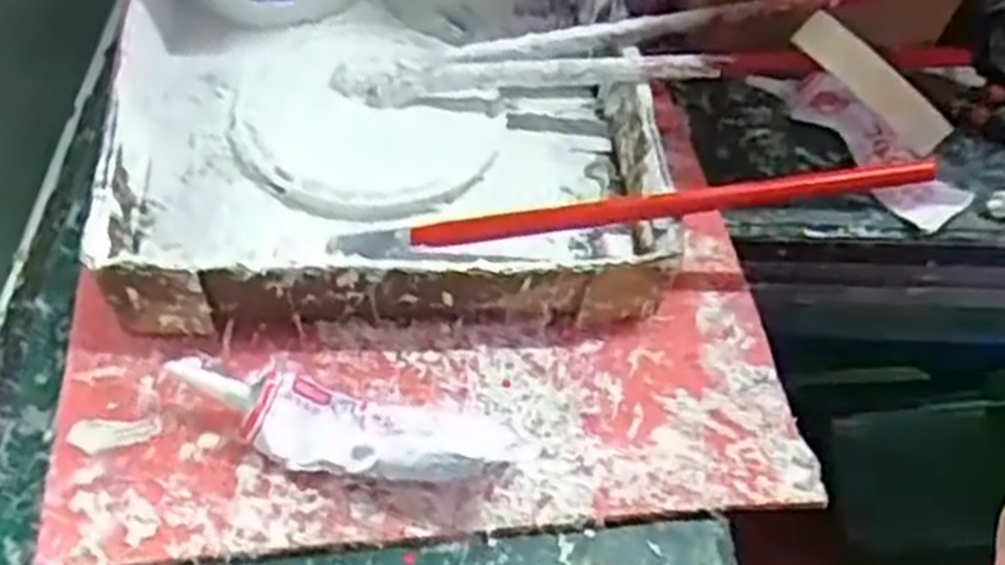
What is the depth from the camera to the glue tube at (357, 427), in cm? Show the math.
Edges: (165, 367), (521, 450)
Actual span across the view: about 13.1 cm
Apparent span = sqrt((521 - 165)^2 + (450 - 367)^2) = 366 px
Focal length: about 940 px
Distance = focal length * actual span / apparent span = 940 * 13.1 / 366 = 33.6 cm
